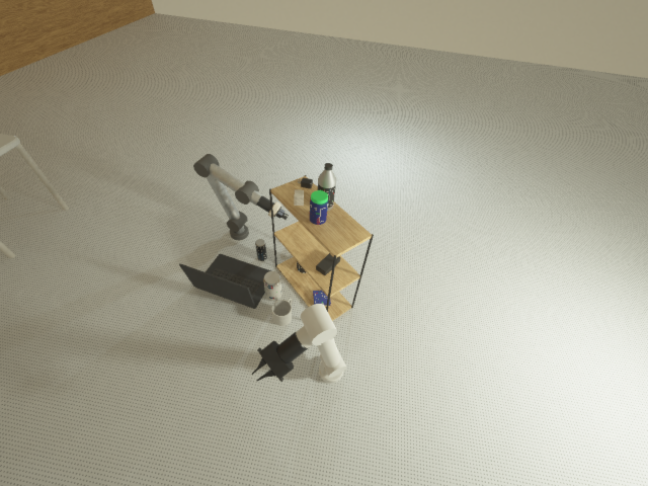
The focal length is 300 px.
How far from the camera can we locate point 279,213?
1.49 m

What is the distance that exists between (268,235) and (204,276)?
524 millimetres

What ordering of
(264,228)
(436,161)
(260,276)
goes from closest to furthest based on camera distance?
1. (260,276)
2. (264,228)
3. (436,161)

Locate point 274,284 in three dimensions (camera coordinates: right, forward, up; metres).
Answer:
(-0.228, 1.390, -0.190)

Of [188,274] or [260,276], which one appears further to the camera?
[260,276]

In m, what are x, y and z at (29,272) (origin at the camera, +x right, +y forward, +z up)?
(-1.476, 1.504, -0.150)

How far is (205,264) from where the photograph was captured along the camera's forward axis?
161.2 centimetres

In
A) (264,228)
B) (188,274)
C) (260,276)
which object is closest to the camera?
(188,274)

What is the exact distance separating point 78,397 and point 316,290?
1.05 meters

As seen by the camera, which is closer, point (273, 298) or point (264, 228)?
point (273, 298)

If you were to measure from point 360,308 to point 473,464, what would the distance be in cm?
72.8

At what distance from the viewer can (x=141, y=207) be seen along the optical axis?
6.131ft

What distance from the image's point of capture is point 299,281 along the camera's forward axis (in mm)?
1564

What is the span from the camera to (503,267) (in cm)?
174.6

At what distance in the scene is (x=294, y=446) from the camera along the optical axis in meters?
1.10

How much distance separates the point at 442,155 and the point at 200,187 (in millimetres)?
1937

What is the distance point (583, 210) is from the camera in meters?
2.16

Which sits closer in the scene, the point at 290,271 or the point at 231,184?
the point at 231,184

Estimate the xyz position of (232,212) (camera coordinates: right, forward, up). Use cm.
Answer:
(-49.7, 162.5, 16.7)

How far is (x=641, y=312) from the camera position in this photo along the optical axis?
1.61 m

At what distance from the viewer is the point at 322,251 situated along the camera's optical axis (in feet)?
4.51

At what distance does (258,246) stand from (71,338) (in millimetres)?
893

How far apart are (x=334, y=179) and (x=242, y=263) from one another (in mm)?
794
